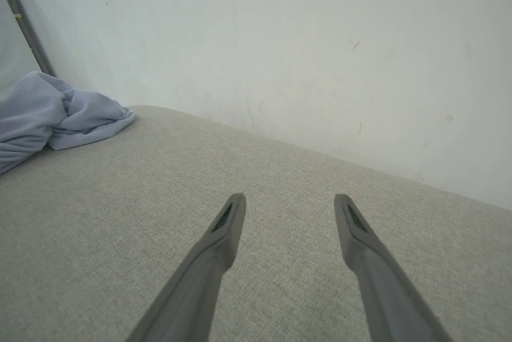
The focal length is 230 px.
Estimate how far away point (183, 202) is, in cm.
21.4
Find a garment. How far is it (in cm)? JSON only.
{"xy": [36, 114], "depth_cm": 28.4}
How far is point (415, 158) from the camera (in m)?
0.378
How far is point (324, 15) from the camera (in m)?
0.351
